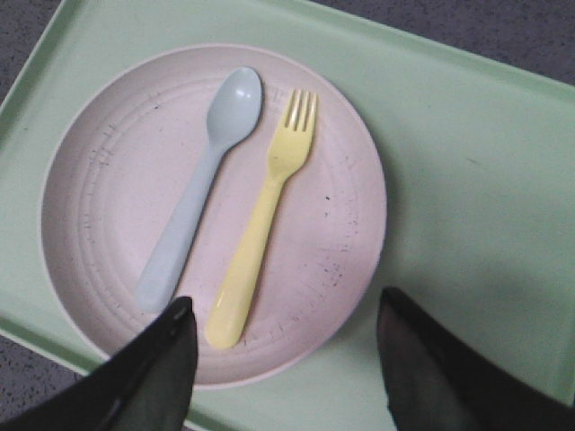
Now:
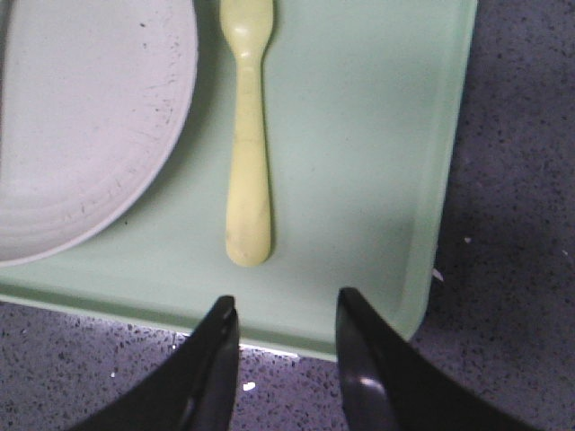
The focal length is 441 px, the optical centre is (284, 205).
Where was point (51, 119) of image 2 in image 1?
[235, 256]
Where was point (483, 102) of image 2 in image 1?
out of view
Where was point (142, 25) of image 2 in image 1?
[327, 198]
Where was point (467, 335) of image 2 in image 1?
out of view
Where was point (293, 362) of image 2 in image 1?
out of view
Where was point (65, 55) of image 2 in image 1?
[258, 206]
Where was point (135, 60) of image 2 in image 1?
[314, 224]
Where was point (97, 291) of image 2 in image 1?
[236, 418]
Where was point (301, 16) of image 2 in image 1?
[459, 221]
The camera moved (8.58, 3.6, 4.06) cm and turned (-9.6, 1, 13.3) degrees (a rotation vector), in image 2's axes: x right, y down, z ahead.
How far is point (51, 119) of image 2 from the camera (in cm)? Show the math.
Same point in image 1: (235, 256)
Lens distortion: small
With the camera's turn undone = (235, 256) rotated by (9.6, -1, -13.3) degrees = (232, 193)
Shift in x = 232 − 51 = 181 px
Pixels from centre = 232 − 284 = -52 px
Depth = (focal length × move right − pixels from centre × move ahead) / shift = (441 × 8.58 − (-52) × 4.06) / 181 = (3783.78 − (-211.12)) / 181 = 3994.9 / 181 = 22.1 cm
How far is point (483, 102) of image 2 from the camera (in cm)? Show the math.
Same point in image 1: out of view, so can't triangulate
Depth ≈ 21.8 cm
